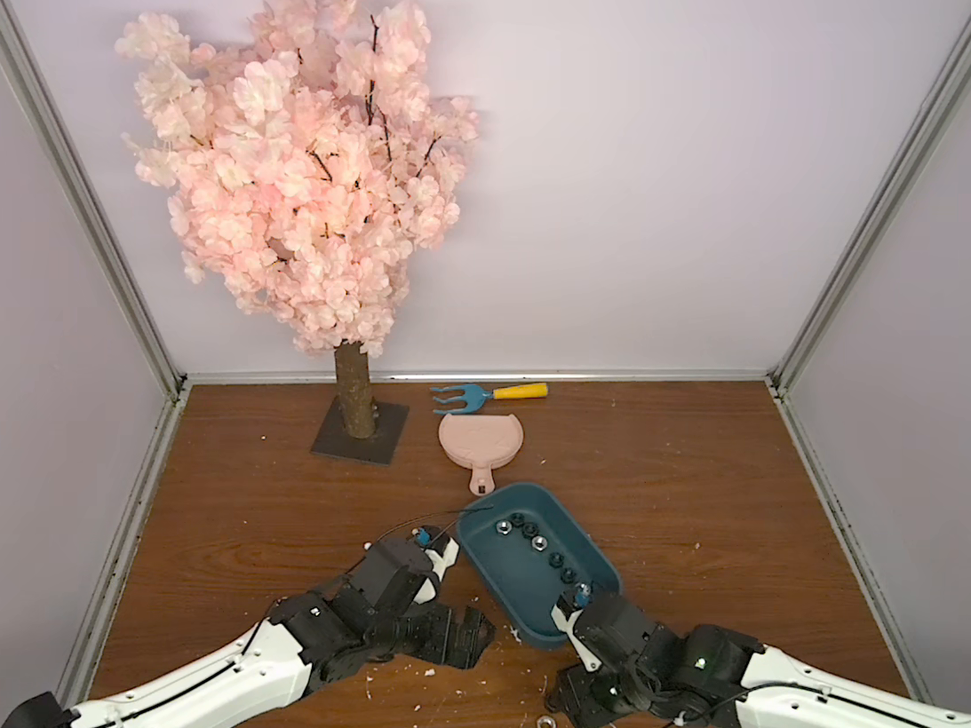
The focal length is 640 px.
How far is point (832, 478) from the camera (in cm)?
113.5
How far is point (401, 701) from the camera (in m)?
0.855
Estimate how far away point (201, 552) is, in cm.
100.4
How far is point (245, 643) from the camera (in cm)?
54.5
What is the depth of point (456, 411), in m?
1.184
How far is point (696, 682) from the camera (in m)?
0.558
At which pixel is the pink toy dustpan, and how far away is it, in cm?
(481, 444), 113.3 cm
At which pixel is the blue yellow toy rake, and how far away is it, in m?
(470, 399), 1.192 m
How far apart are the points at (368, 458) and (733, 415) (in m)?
0.675
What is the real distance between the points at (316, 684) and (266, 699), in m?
0.054
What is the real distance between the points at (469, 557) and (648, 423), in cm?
44.5
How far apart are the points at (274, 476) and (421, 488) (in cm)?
25.7
